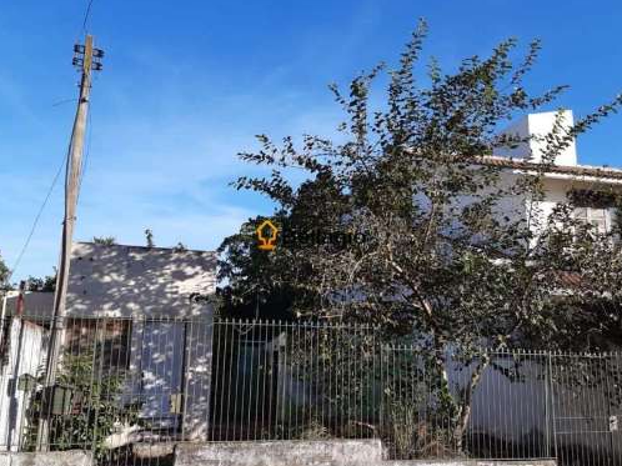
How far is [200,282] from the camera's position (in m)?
12.2

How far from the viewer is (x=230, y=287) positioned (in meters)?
14.9

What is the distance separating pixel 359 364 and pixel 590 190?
19.5ft

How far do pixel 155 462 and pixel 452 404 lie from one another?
16.5 feet

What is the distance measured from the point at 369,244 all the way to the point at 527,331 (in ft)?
11.2

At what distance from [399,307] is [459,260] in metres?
1.49

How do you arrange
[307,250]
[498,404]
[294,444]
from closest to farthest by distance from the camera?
[294,444] → [307,250] → [498,404]

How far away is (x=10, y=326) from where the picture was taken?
330 inches

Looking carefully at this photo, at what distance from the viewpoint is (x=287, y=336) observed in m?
9.45

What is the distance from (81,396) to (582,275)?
8137mm

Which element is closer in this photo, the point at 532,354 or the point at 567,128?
the point at 532,354

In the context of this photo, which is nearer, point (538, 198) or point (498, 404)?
point (538, 198)

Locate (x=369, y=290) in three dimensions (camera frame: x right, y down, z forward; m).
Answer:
(0.98, 0.97, 9.86)

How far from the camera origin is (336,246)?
10303 mm

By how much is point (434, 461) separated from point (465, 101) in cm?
580

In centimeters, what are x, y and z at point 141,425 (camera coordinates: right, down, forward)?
(-265, 302, 920)

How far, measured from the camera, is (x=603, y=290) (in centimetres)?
977

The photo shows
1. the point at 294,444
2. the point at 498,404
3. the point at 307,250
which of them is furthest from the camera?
the point at 498,404

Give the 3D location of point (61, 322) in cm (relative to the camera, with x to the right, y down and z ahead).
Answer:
(-367, 133, 865)

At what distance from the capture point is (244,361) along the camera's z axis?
985cm

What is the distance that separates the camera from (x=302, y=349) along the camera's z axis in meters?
9.33

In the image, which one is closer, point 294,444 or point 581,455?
point 294,444

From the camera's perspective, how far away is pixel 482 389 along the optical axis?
1250 centimetres
